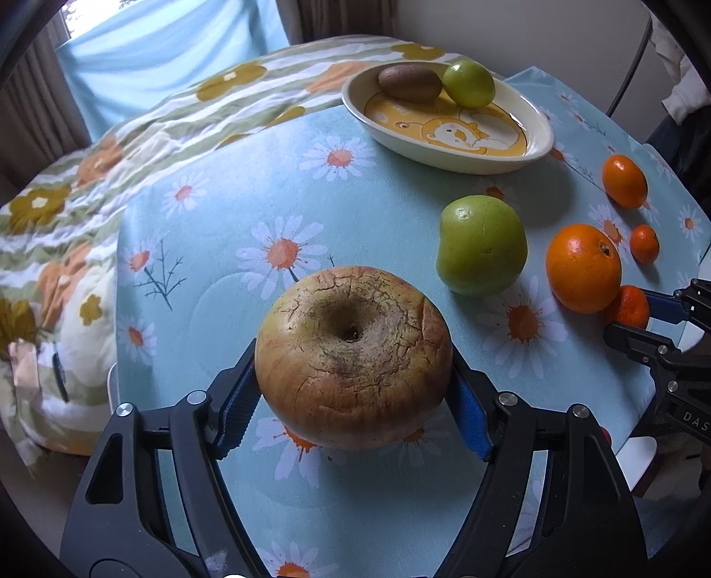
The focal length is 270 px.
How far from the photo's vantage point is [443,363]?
79 millimetres

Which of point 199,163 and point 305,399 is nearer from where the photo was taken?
point 305,399

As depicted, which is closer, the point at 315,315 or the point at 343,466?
the point at 315,315

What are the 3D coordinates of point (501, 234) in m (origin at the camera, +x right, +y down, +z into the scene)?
(0.067, -0.017, 0.111)

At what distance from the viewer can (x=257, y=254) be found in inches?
6.70

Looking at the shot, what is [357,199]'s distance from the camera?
187mm

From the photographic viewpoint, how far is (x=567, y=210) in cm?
17.5

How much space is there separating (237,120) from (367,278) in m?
0.70

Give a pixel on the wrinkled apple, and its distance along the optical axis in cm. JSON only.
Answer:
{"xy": [353, 356], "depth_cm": 7.5}

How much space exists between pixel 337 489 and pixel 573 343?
0.529ft

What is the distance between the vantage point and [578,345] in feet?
0.41

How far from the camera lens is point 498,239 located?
0.363ft

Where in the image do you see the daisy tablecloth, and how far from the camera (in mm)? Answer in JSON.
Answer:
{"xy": [249, 187], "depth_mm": 201}

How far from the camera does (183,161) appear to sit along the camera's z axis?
532 mm

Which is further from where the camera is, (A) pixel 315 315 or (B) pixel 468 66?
(B) pixel 468 66

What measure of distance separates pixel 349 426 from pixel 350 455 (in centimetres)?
6.5

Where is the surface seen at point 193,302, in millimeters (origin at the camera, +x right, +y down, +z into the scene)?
(-105, 20, 156)

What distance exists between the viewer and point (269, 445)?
0.12 m

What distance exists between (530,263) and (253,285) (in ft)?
0.59
